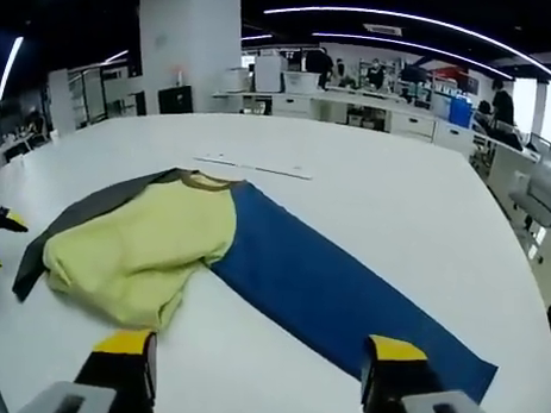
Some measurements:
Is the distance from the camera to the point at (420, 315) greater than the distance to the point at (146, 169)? no
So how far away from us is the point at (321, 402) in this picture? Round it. 0.14 metres
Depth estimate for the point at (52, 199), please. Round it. 0.41 metres
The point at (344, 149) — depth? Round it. 0.67 metres
